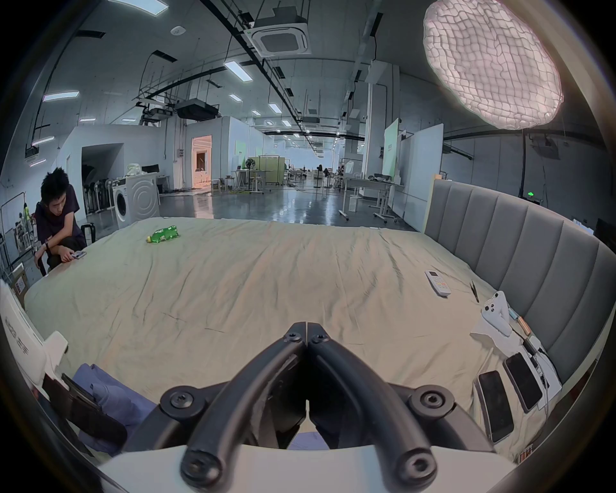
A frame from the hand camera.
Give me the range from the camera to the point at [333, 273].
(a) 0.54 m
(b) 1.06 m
a
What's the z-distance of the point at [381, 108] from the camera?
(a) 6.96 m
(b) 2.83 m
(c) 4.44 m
c
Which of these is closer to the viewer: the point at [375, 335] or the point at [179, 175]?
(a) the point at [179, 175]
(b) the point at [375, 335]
b
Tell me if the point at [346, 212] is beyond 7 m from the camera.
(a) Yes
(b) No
b
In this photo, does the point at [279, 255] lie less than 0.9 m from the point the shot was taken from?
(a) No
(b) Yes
b
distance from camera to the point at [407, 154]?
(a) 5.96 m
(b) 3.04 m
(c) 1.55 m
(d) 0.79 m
b
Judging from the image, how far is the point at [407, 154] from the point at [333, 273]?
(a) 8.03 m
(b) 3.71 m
b
